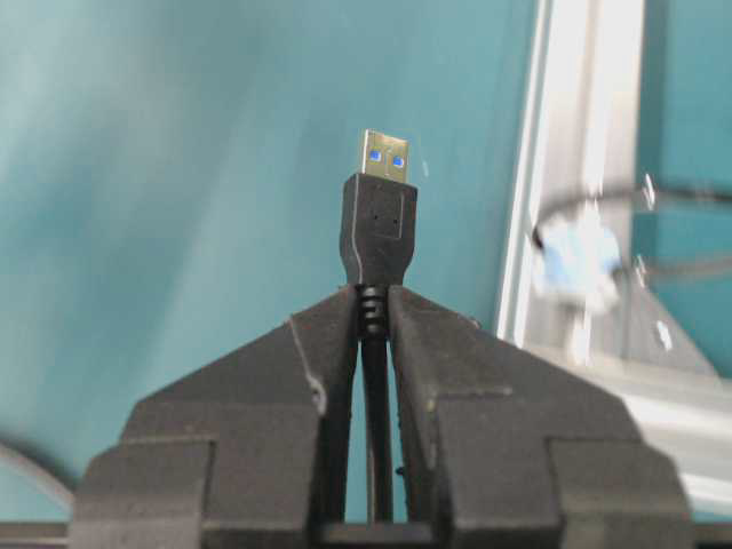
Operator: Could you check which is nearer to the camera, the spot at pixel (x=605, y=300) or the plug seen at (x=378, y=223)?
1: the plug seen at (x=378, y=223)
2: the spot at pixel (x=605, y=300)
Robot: 1
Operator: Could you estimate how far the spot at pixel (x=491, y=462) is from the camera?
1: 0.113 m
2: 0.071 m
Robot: 2
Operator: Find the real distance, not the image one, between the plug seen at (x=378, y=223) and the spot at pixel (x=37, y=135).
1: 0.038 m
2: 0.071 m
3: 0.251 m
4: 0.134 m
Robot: 4
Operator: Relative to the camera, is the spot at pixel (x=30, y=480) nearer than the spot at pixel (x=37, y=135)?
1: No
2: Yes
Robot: 2
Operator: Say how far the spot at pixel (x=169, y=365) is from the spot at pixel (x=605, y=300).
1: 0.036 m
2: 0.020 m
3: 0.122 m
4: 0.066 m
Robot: 3
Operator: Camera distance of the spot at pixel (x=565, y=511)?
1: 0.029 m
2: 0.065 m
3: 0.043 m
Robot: 2
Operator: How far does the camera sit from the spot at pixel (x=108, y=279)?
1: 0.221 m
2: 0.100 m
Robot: 1
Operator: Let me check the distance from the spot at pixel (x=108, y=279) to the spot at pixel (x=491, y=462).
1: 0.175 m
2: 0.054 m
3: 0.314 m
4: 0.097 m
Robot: 1
